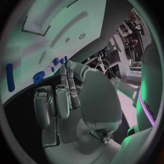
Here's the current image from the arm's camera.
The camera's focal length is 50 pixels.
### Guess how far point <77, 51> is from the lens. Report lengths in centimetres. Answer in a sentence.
From where the picture was taken, point <77, 51> is about 24.3 centimetres away.

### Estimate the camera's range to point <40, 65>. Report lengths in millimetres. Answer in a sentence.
Measured from the camera, point <40, 65> is 123 millimetres away.

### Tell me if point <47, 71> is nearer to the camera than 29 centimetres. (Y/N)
Y

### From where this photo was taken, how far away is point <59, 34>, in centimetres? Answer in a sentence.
Point <59, 34> has a depth from the camera of 7.6 centimetres.

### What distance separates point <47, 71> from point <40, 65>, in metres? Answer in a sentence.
The estimated distance from point <40, 65> to point <47, 71> is 0.091 metres.

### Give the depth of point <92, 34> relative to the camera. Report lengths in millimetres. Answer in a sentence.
Point <92, 34> has a depth from the camera of 143 millimetres.

